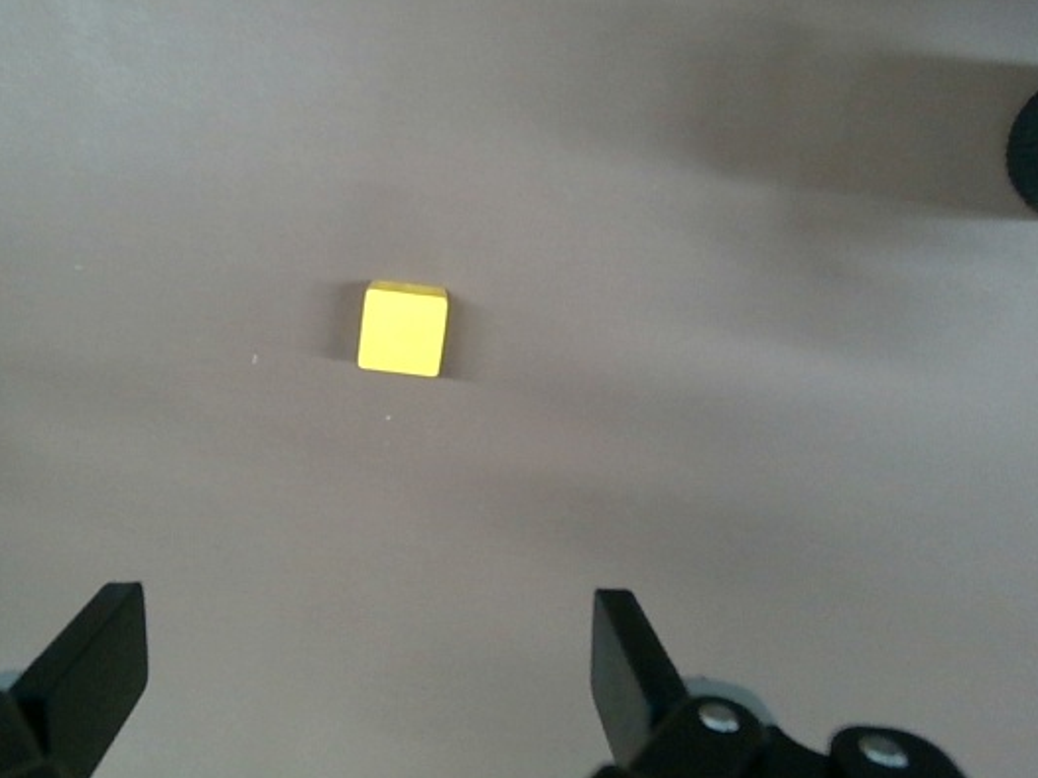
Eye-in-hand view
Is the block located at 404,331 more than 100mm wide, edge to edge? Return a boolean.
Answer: False
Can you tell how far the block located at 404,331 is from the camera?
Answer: Roughly 18.0in.
